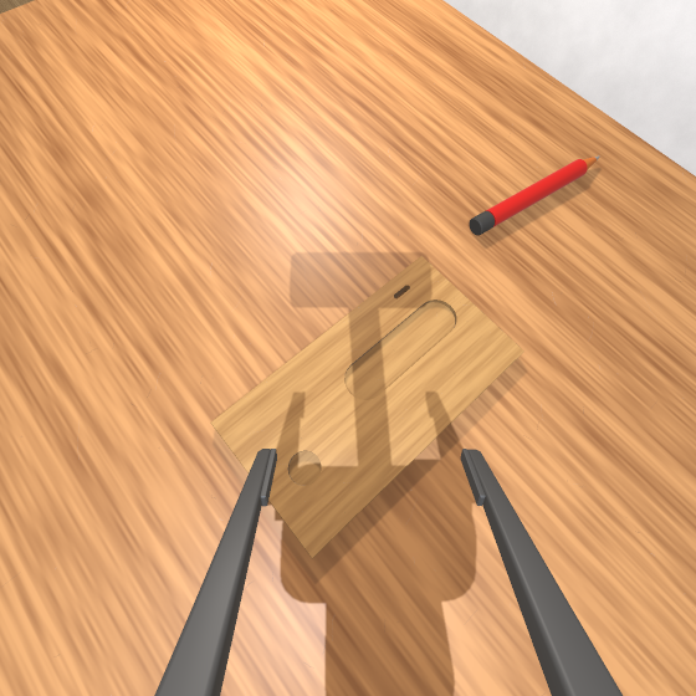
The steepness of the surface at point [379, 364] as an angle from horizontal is 0 degrees.
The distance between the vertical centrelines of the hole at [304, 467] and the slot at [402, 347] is 10.6 cm.
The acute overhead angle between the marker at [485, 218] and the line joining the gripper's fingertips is 33 degrees.
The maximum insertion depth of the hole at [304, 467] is 0.5 cm.
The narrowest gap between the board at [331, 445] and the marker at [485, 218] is 5.5 cm.
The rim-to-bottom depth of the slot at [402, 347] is 0.4 cm.
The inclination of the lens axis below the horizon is 71 degrees.
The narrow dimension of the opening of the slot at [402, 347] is 2.9 cm.
